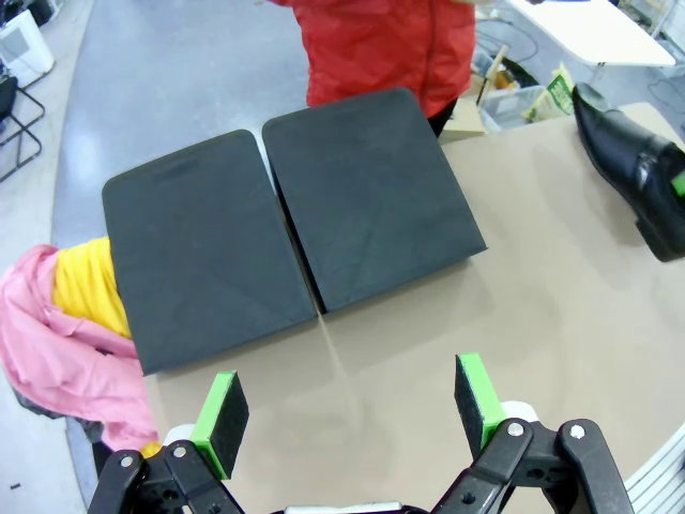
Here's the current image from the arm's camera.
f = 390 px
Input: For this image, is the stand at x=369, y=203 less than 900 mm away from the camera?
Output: Yes
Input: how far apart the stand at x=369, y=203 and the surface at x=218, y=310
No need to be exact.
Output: Around 215 mm, point to point.
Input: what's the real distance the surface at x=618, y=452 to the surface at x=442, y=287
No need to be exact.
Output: Best guess: 358 mm.
